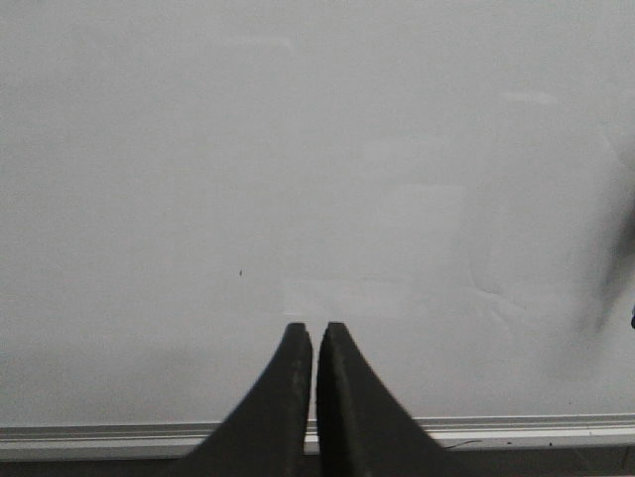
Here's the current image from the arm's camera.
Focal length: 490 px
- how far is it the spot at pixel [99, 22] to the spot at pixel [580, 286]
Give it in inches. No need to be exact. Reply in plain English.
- 10 inches
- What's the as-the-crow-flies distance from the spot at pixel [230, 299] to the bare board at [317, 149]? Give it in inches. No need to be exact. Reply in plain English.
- 3 inches
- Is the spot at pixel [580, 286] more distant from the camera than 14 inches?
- no
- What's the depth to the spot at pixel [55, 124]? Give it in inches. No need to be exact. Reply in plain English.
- 8 inches, roughly.
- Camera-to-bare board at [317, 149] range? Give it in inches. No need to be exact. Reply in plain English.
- 9 inches.
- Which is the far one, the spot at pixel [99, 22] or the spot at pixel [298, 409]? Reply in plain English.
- the spot at pixel [99, 22]
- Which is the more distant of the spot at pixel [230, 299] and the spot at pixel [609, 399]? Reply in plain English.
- My answer is the spot at pixel [609, 399].
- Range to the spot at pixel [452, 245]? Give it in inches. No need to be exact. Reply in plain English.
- Estimated at 9 inches.
